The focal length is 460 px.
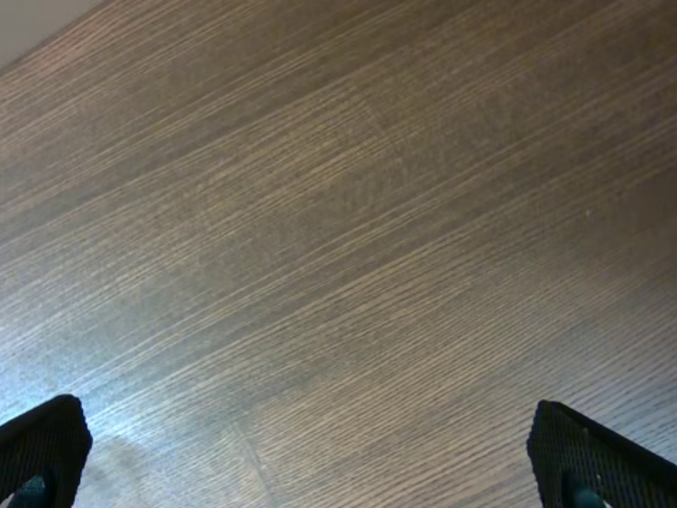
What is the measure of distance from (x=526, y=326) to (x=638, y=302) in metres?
0.065

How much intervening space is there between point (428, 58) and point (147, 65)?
0.186m

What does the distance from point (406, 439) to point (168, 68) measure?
28.1 cm

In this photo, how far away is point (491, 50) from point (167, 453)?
32.4 centimetres

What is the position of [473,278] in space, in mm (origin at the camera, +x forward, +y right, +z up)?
(281, 80, -15)

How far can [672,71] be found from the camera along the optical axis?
0.948 ft

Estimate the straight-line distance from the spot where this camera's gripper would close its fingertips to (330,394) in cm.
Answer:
18.9

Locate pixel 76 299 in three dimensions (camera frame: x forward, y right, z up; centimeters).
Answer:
(28.6, -17.1, -3.0)

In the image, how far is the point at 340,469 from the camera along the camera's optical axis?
273 mm

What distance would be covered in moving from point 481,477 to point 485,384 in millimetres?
53

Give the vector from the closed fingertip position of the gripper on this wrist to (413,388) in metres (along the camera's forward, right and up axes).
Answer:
(0.181, 0.051, -0.046)

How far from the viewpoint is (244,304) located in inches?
11.14

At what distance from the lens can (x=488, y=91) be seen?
291 mm

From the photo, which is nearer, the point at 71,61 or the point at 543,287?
the point at 543,287

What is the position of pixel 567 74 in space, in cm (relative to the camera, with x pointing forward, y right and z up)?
(29.0, 14.1, 11.1)

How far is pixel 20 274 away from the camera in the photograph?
11.35 inches

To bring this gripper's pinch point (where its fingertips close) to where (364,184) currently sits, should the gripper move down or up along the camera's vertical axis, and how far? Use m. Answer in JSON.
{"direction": "up", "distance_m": 0.078}

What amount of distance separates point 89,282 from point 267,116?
6.24 inches

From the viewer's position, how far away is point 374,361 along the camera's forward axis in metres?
0.278

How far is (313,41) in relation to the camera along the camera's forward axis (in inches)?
11.70

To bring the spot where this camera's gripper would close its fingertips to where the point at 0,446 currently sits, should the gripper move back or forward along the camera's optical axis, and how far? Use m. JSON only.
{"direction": "back", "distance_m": 0.028}

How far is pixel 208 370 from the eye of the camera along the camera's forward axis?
0.280 meters

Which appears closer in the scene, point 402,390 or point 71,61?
point 402,390

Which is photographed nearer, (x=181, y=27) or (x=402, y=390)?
(x=402, y=390)

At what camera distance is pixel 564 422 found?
0.086m
